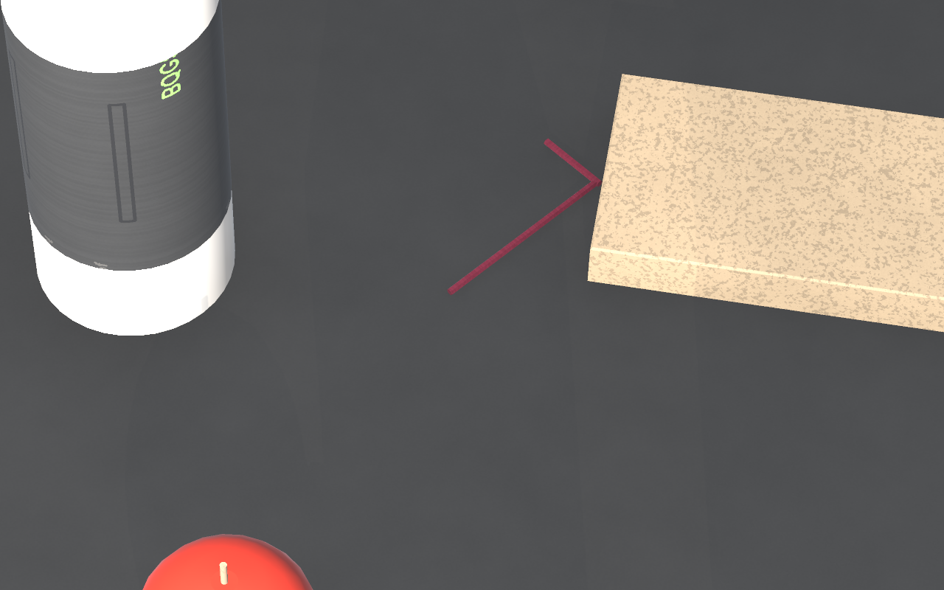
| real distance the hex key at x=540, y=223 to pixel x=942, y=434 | 0.18 metres |
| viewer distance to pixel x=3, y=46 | 1.33 metres |
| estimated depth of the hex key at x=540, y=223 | 1.28 metres |
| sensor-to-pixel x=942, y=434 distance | 1.23 metres |
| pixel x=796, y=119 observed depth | 1.29 metres |
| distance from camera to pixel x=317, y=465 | 1.21 metres |
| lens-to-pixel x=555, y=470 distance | 1.21 metres |
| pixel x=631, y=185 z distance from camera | 1.27 metres |
